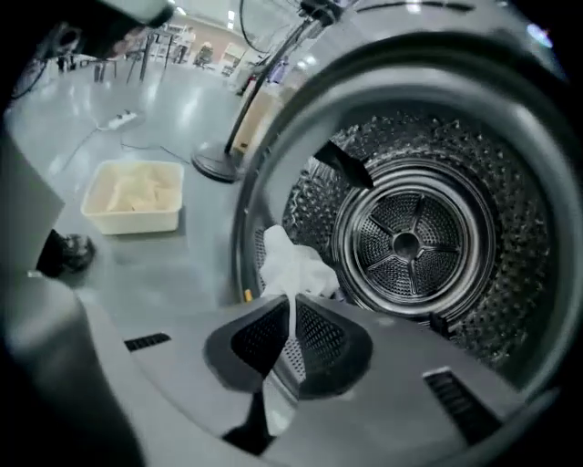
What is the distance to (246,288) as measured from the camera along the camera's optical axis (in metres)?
0.247

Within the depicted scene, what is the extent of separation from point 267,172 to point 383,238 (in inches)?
19.55

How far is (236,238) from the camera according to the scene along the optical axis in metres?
0.262

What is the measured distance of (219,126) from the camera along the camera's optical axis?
101.2 cm

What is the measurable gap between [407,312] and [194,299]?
729mm

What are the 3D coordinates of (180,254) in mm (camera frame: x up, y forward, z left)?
(-102, 422, 420)

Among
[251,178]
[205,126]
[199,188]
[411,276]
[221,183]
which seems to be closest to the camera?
[251,178]

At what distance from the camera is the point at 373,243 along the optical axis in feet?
1.652

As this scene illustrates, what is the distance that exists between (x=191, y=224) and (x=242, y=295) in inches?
17.38

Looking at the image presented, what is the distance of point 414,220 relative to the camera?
16.02 inches

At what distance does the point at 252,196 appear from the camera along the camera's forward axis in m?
0.231

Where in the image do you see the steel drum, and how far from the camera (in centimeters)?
(405,242), 42.4 centimeters

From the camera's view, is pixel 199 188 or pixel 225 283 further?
pixel 199 188

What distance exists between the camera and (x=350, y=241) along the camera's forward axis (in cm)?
55.0

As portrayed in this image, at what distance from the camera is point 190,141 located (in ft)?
2.352

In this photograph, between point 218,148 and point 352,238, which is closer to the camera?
point 352,238

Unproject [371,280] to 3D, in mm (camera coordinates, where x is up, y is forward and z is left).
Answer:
(-213, 489, -310)

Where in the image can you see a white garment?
[289, 264]

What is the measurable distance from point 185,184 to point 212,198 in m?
0.161
